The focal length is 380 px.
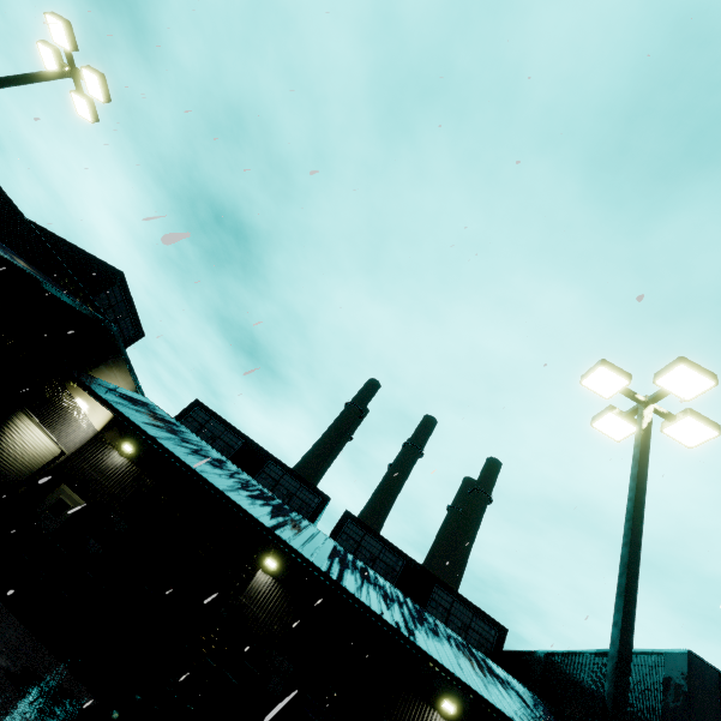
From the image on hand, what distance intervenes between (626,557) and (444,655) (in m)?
10.5

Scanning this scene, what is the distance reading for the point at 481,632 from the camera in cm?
2103

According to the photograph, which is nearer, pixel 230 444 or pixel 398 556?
pixel 398 556

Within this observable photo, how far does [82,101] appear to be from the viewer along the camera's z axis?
11.2 m

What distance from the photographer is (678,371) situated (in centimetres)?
690

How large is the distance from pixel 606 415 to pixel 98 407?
21.0 metres

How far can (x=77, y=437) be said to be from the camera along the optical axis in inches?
738

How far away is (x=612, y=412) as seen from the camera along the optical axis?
26.8 feet

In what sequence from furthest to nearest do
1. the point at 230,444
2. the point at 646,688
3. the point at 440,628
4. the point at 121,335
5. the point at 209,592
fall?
the point at 230,444 > the point at 121,335 > the point at 440,628 > the point at 646,688 > the point at 209,592

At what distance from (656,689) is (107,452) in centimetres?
2439

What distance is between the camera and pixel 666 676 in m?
12.7

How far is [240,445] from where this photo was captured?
24.2m

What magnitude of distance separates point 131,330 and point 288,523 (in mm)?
14664

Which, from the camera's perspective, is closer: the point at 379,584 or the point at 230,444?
the point at 379,584

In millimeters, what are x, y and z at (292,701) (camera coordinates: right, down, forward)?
(-2716, 13515, 15459)

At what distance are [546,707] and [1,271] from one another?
30.8 meters

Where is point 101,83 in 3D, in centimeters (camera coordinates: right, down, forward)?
(-701, -748, 1033)

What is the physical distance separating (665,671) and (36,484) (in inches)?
1025

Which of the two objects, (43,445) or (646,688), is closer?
(646,688)

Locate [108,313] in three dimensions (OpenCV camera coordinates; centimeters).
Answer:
(-1321, -243, 2021)

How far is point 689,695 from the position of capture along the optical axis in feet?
38.6

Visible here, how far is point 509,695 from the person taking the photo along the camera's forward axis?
14.2 m

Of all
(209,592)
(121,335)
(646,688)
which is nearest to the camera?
(209,592)
